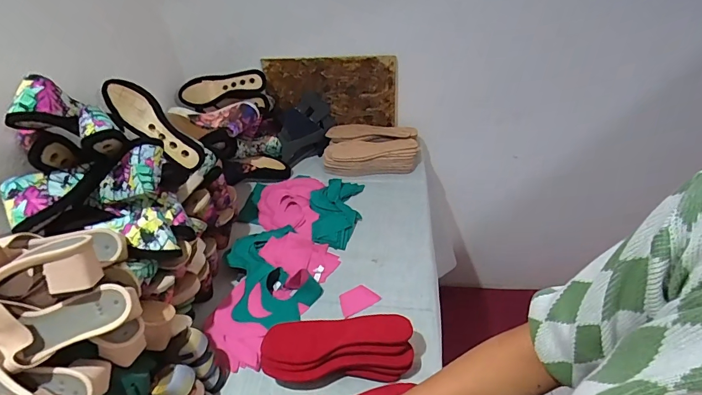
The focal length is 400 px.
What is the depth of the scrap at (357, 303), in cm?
80.9
